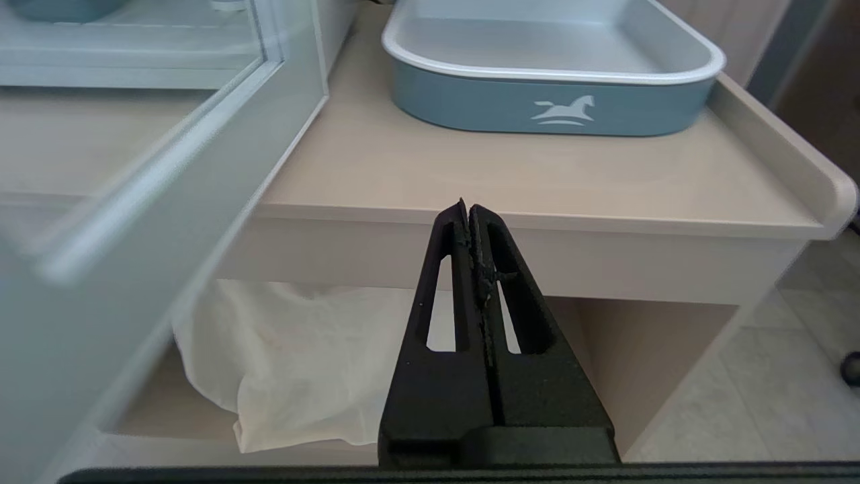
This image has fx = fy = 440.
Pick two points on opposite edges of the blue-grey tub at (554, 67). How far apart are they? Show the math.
Actual size ≈ 30.5 cm
Edge pixels: (395, 67), (722, 67)
Apparent size = 722 - 395 = 327 px
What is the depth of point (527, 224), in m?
0.34
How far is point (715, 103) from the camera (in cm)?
45.0
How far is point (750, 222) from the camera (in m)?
0.33
